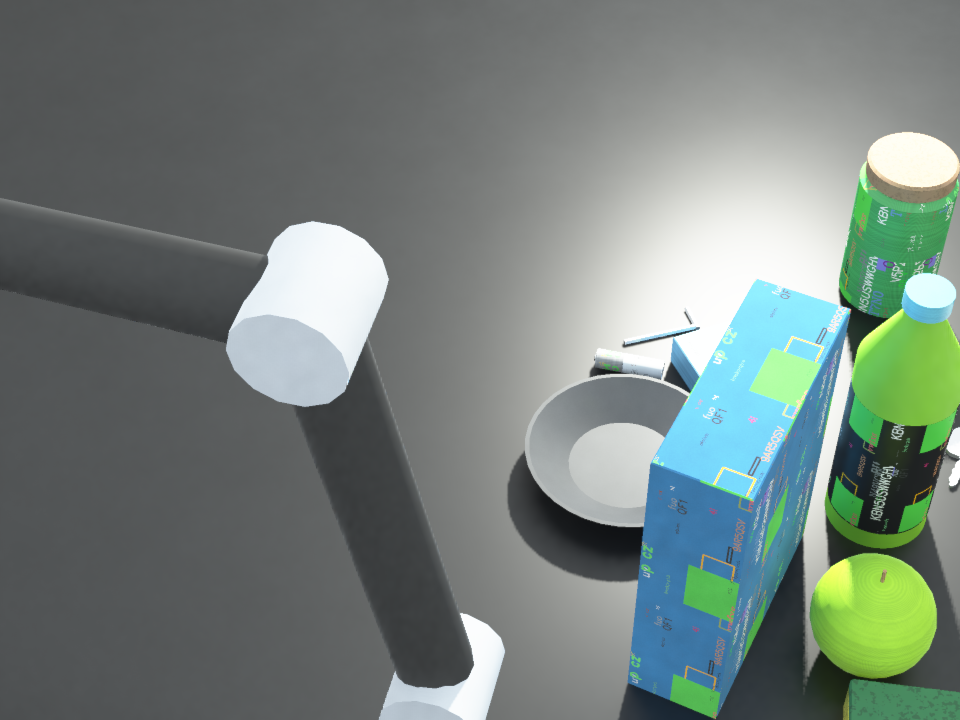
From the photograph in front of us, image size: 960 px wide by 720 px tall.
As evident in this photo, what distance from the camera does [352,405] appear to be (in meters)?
0.773

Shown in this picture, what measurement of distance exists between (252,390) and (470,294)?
0.617 feet

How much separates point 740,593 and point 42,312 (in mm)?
612

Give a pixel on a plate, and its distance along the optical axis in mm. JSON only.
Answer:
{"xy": [602, 444], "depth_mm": 1236}

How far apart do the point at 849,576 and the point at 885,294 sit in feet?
0.986

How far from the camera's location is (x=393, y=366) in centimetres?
129.5

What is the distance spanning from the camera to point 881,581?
3.503 feet

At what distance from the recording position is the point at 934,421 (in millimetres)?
1087

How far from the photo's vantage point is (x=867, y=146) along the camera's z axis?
1470 mm

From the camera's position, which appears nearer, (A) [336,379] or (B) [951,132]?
(A) [336,379]

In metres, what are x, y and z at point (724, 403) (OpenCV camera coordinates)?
(0.137, 0.024, 0.978)

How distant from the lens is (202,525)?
119.2 centimetres

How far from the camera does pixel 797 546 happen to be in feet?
3.860

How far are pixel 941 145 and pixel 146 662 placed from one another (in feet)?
2.183

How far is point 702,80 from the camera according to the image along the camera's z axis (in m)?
1.533

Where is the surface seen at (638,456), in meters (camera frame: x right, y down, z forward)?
(0.111, 0.068, 1.228)

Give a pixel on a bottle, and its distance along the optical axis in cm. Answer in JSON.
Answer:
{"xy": [897, 420], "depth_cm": 108.6}

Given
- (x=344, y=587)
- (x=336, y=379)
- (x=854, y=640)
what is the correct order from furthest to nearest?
(x=344, y=587) > (x=854, y=640) > (x=336, y=379)
